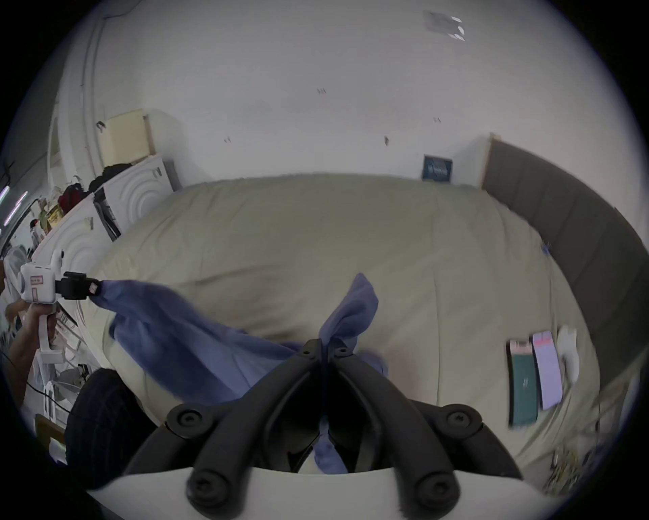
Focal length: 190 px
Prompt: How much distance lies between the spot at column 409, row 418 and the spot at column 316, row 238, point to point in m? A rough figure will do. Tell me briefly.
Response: ~0.45 metres

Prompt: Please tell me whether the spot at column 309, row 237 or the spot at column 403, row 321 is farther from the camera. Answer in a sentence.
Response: The spot at column 309, row 237 lies farther out.

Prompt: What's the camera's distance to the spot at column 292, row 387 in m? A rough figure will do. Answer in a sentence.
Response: The spot at column 292, row 387 sits about 0.06 metres away.

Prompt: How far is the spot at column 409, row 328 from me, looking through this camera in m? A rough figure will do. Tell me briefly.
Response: 0.28 metres.

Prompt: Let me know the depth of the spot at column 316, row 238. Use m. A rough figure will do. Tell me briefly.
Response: Around 0.48 metres.

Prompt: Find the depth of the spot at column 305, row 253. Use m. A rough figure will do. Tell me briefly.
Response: Roughly 0.44 metres from the viewpoint.

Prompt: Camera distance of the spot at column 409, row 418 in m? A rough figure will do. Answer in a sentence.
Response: It's 0.04 metres away.

